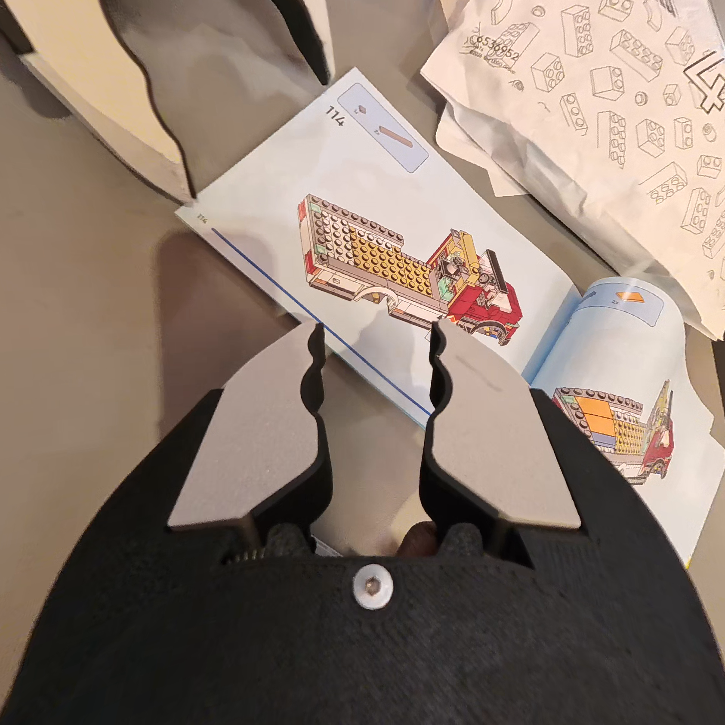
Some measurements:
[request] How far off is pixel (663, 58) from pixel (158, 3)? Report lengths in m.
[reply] 0.256 m
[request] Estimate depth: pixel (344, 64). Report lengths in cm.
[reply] 18.4 cm
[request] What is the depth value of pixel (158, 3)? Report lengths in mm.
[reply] 161 mm
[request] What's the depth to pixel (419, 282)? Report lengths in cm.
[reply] 18.2 cm
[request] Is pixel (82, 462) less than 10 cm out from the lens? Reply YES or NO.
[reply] NO
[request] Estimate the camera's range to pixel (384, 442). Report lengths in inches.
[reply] 6.8 in
